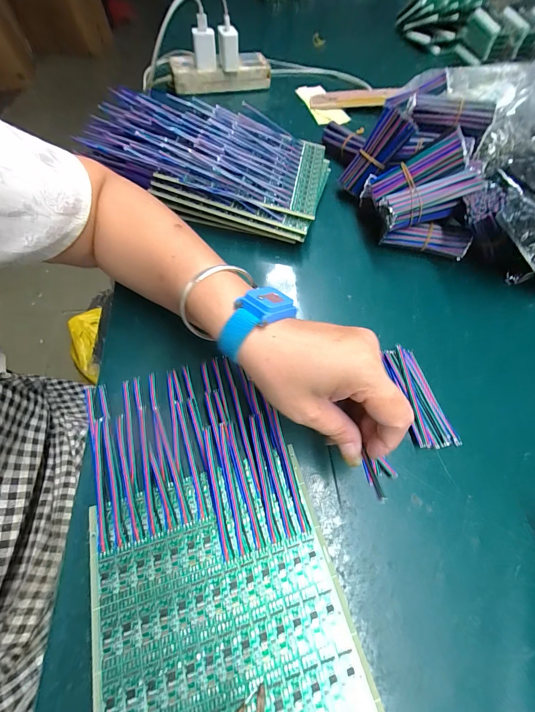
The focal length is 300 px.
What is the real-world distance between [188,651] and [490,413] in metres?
0.31

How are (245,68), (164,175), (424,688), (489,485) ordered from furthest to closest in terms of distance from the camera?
(245,68), (164,175), (489,485), (424,688)

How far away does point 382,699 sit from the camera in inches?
7.34

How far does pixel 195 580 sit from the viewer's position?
0.694 feet

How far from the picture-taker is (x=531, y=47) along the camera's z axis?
26.53 inches

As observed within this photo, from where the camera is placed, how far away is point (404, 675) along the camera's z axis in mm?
192

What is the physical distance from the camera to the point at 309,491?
245 mm

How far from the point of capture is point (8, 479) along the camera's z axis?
0.698 feet

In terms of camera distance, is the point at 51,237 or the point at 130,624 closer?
the point at 130,624

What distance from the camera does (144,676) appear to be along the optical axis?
0.19m

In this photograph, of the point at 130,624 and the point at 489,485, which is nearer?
the point at 130,624

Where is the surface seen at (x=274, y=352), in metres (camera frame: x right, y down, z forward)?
(0.004, -0.002, 0.187)

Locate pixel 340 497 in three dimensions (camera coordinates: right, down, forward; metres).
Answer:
(0.060, 0.115, 0.244)

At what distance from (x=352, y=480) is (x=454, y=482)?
87 mm

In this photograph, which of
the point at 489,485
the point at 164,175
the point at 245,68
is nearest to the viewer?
the point at 489,485

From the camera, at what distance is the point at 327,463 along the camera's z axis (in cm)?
25.7

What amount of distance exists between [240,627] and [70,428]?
23.5 centimetres

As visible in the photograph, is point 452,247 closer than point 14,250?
No

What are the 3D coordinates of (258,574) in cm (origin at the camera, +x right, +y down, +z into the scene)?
(-0.7, 15.7, 21.4)

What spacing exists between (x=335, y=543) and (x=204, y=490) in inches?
4.28

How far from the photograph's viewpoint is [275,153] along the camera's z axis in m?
0.41

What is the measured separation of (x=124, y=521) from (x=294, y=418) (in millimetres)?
156

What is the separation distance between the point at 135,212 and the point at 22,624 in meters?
0.32
